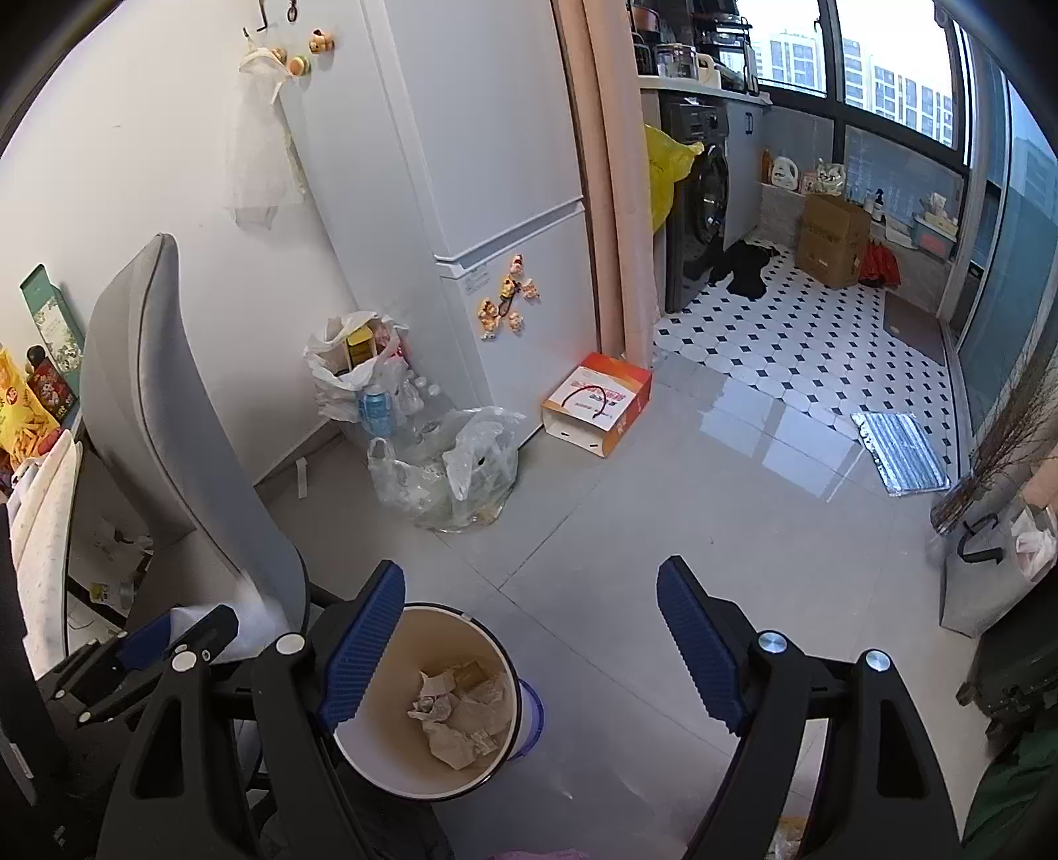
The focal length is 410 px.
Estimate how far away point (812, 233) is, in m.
1.453
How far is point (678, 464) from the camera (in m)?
1.023
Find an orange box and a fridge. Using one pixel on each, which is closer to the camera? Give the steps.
Orange box: pixel (578, 416), depth ≈ 103.4 cm
Fridge: pixel (431, 132), depth ≈ 50.4 cm
Comparison: 50.4 < 103.4
Answer: fridge
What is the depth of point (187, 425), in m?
0.305
